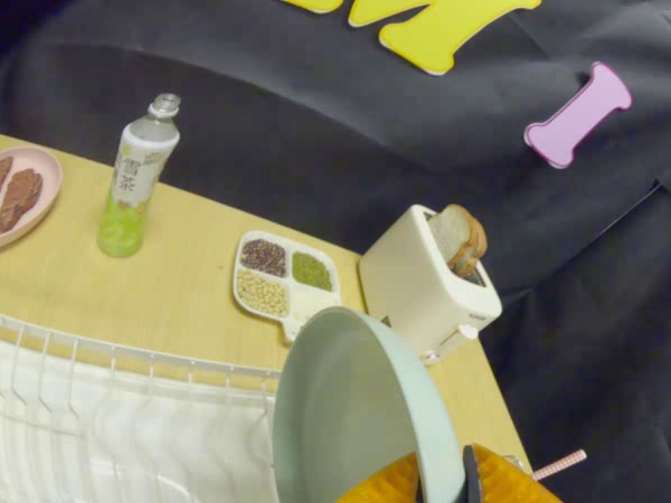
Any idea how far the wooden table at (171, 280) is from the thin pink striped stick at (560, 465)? About 53.9 centimetres.
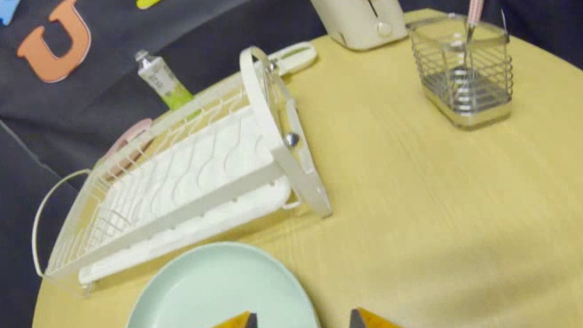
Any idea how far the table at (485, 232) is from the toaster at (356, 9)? About 43.1 centimetres.
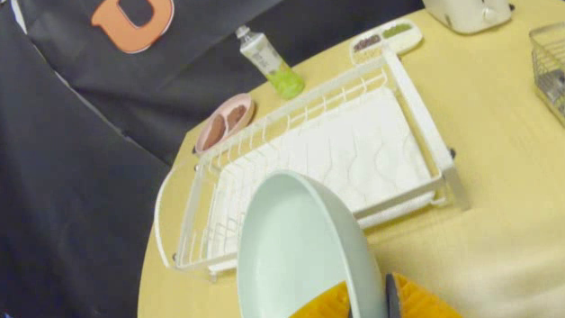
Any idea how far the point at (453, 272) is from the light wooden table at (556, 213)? About 12.0 centimetres.
